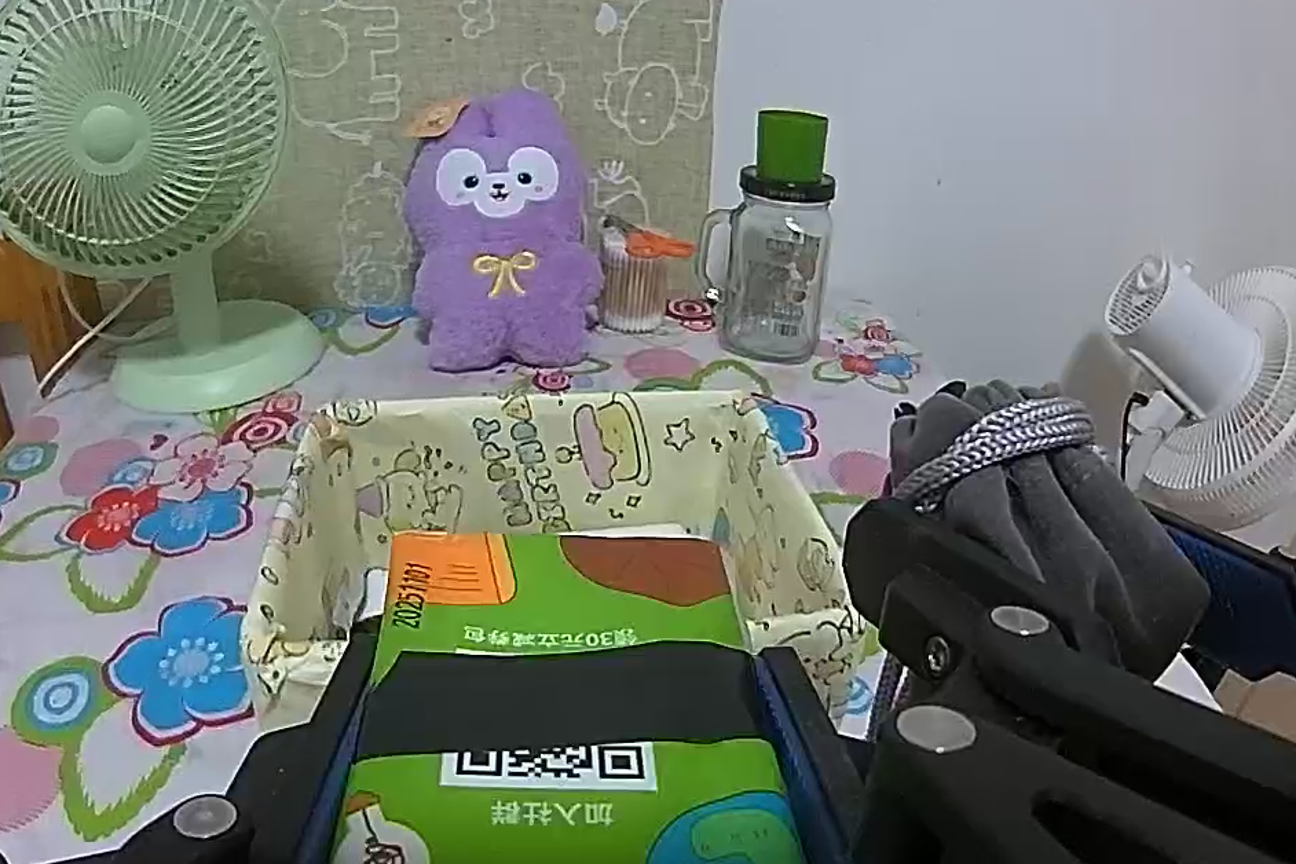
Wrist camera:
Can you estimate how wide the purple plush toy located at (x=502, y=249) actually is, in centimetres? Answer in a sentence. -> The estimated width of the purple plush toy located at (x=502, y=249) is 12.8 centimetres.
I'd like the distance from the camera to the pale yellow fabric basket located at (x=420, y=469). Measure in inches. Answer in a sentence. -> Measured from the camera, the pale yellow fabric basket located at (x=420, y=469) is 14.5 inches away.
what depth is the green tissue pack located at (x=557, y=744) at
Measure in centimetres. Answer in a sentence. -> The green tissue pack located at (x=557, y=744) sits 9.0 centimetres from the camera.
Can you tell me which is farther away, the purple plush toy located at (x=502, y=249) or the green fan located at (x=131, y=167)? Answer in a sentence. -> Ranking the purple plush toy located at (x=502, y=249) and the green fan located at (x=131, y=167) by depth, the farther comes out as the purple plush toy.
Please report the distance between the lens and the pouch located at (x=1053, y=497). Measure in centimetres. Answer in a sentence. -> The depth of the pouch located at (x=1053, y=497) is 10.9 centimetres.
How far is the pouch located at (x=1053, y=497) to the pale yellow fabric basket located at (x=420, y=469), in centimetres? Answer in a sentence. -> The real-world distance between the pouch located at (x=1053, y=497) and the pale yellow fabric basket located at (x=420, y=469) is approximately 29.2 centimetres.
